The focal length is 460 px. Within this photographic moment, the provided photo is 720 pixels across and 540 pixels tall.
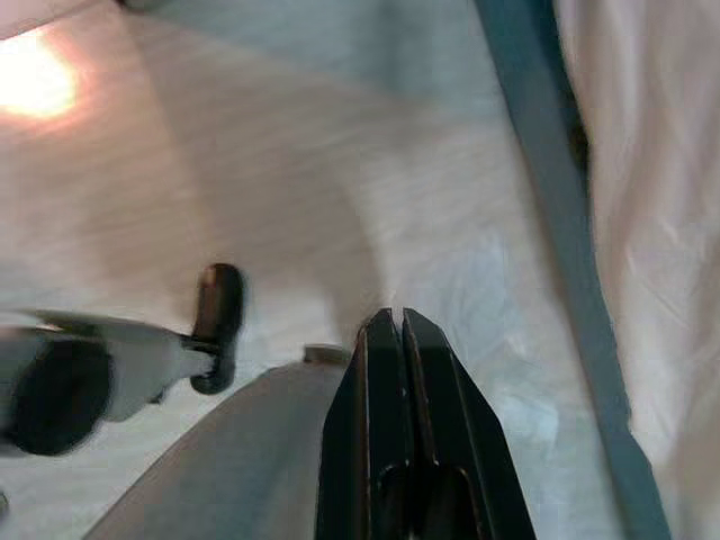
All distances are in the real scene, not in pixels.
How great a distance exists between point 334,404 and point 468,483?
2.4 cm

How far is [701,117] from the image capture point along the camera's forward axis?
7.21 inches

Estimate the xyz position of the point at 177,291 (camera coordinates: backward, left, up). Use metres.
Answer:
(-0.667, 0.267, -0.038)

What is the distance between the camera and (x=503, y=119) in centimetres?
57.7

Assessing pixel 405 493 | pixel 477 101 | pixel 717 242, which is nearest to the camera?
pixel 405 493

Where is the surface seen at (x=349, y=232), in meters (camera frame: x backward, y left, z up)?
(-0.616, 0.013, 0.045)

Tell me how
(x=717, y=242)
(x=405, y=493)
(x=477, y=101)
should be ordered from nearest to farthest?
(x=405, y=493) < (x=717, y=242) < (x=477, y=101)

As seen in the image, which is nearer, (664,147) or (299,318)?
(664,147)

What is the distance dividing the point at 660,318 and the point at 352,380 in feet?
0.775

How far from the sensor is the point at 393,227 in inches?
23.92

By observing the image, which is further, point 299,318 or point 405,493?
point 299,318

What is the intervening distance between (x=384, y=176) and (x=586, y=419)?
41.9 cm

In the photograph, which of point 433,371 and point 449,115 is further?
point 449,115

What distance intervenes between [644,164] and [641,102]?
0.098 feet

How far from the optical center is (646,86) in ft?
0.662

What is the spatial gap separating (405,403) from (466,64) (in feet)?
1.938

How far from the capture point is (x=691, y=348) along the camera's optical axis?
23.7 cm

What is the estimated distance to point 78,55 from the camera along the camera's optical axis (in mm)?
644

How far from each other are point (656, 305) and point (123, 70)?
2.239 ft

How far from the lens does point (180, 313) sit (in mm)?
667

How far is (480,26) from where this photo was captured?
57.7 cm

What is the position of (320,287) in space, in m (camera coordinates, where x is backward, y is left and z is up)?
(-0.631, 0.054, -0.030)

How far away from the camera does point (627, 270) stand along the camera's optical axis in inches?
10.05
